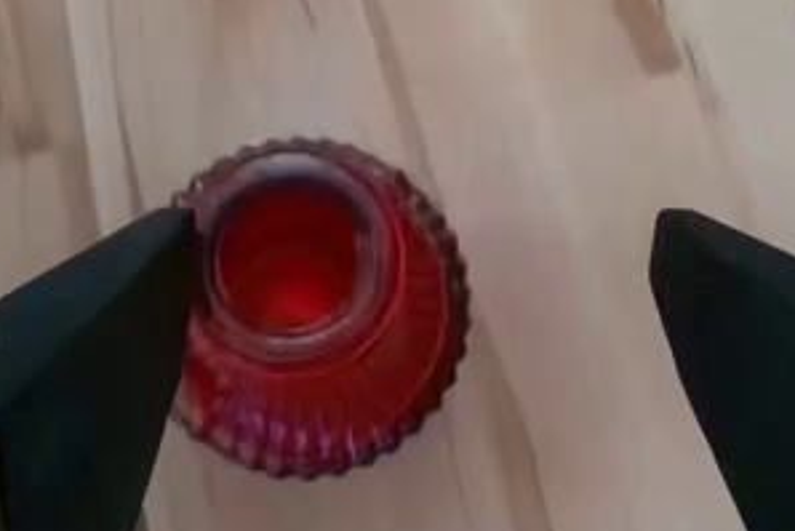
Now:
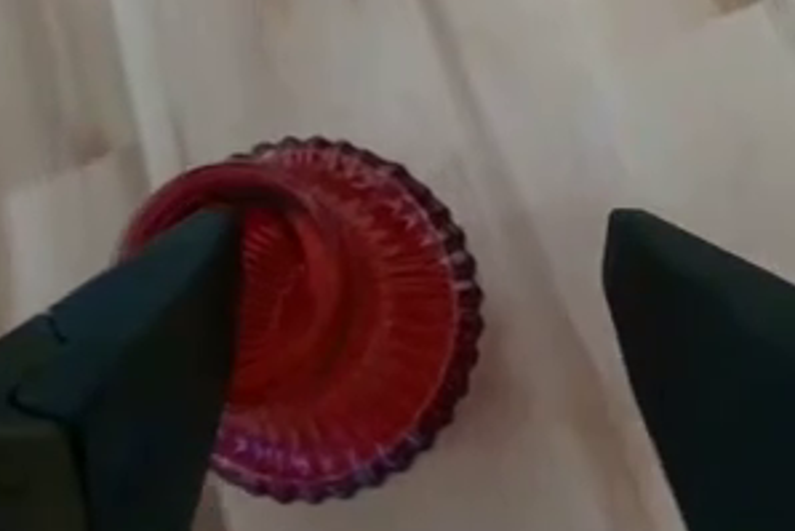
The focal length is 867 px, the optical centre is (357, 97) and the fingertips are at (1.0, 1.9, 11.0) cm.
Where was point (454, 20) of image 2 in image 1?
[405, 57]
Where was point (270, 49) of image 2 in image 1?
[227, 64]
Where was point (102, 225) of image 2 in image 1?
[39, 221]
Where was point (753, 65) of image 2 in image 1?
[671, 125]
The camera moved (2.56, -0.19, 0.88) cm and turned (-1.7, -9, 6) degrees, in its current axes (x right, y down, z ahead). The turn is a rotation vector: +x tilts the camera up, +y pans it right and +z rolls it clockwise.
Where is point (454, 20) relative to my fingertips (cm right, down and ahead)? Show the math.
Same point in image 1: (405, 57)
Lens distortion: small
Without the rotation = (405, 57) rotated by (1.7, 9, -6) degrees = (538, 18)
Shift in x = 538 - 454 = 84 px
Pixels from centre = 538 - 357 = 181 px
Depth = (focal length * move right - pixels from centre * move ahead) / shift = (867 * 2.56 - 181 * 0.88) / 84 = (2219.52 - 159.28) / 84 = 2060.24 / 84 = 24.5 cm
Right of the camera = (x - centre x) * depth / focal length = (454 - 357) * 24.5 / 867 = 2.7 cm
Down from the camera = (y - centre y) * depth / focal length = (20 - 97) * 24.5 / 867 = -2.2 cm
From the fingertips = (right, down, depth) - fingertips = (2.7, -2.2, 24.5) - (1.0, 1.9, 11.0) = (1.7, -4.1, 13.5) cm
Is that point where the fingertips would close? no
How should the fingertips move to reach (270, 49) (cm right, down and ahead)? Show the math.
Same point in image 1: (227, 64)
Lens distortion: small
Without the rotation = (227, 64) rotated by (1.7, 9, -6) degrees = (360, 45)
Shift in x = 360 - 270 = 90 px
Pixels from centre = 360 - 357 = 3 px
Depth = (focal length * move right - pixels from centre * move ahead) / shift = (867 * 2.56 - 3 * 0.88) / 90 = (2219.52 - 2.64) / 90 = 2216.88 / 90 = 24.6 cm
Right of the camera = (x - centre x) * depth / focal length = (270 - 357) * 24.6 / 867 = -2.5 cm
Down from the camera = (y - centre y) * depth / focal length = (49 - 97) * 24.6 / 867 = -1.4 cm
From the fingertips = (right, down, depth) - fingertips = (-2.5, -1.4, 24.6) - (1.0, 1.9, 11.0) = (-3.5, -3.3, 13.6) cm
Is that point where the fingertips would close? no
